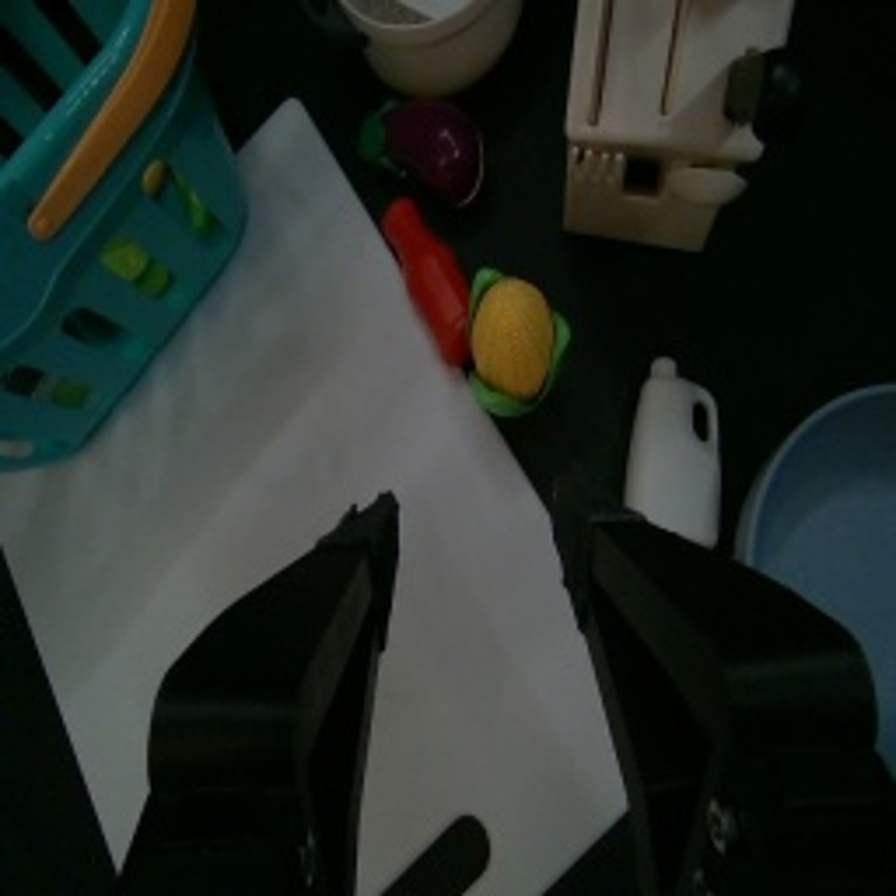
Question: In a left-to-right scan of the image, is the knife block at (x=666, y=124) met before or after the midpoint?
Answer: after

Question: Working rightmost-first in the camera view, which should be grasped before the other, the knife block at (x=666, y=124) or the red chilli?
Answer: the knife block

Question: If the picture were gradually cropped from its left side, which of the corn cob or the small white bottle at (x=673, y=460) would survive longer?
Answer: the small white bottle

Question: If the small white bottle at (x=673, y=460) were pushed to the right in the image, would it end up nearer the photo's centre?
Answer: no

